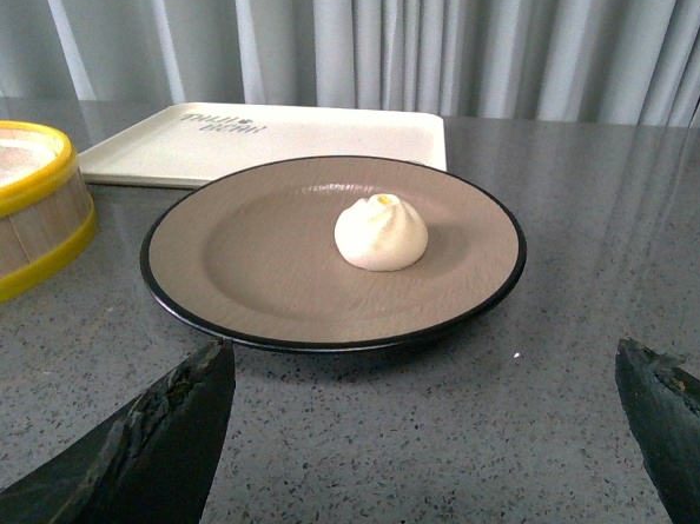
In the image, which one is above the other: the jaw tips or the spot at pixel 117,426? the jaw tips
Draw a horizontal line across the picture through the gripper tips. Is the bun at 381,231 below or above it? above
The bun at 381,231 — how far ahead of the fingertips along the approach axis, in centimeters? 16.6 centimeters
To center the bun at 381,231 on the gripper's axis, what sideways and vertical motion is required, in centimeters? left: 0.7 centimeters, down: 6.0 centimeters
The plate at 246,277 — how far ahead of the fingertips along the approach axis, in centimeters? 15.7 centimeters
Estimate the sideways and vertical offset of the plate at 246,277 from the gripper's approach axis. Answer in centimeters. left: 8.6 centimeters, down: 8.6 centimeters
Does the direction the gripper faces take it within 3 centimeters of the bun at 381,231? no
